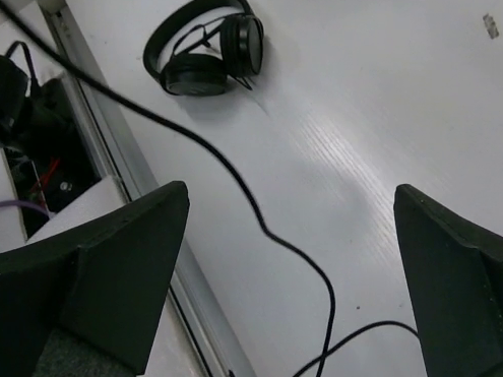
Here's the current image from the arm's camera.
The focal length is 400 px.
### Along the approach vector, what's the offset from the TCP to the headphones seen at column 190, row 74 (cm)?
About 23.7 cm

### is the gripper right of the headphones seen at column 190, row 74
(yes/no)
Yes

